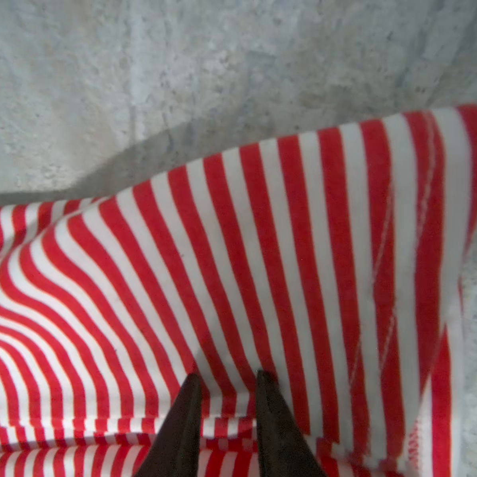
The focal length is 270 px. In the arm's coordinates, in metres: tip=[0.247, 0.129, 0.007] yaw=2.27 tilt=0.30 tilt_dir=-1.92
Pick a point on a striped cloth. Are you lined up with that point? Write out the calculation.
Striped cloth: pixel (27, 325)
Spot straight below the gripper: (223, 388)
Offset right in the picture ≈ -0.071 m
Offset up in the picture ≈ 0.019 m
Picture right, in the arm's axes = (cos(yaw), sin(yaw)) = (cos(2.27), sin(2.27)) = (-0.644, 0.765)
Picture up, in the arm's axes = (-sin(yaw), cos(yaw)) = (-0.765, -0.644)
Move = offset right × picture right + offset up × picture up = -0.071 × (-0.644, 0.765) + 0.019 × (-0.765, -0.644) = (0.031, -0.067) m
Target = tip + move = (0.247, 0.129) + (0.031, -0.067) = (0.278, 0.062) m
Distance to move = √(0.031² + (-0.067)²) = 0.074 m
Lined up (within 0.02 m)? 0.074 ≥ 0.02, so no
